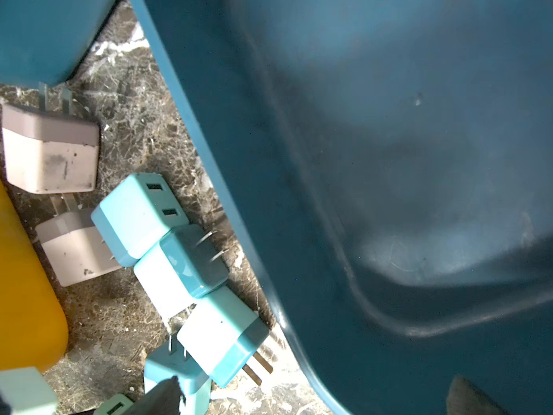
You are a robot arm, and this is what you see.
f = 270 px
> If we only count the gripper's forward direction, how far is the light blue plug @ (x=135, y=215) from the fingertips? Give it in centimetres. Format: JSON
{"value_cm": 8.7}
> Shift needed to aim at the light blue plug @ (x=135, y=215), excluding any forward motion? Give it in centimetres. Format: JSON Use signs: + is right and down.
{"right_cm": -10.8, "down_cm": -2.6}
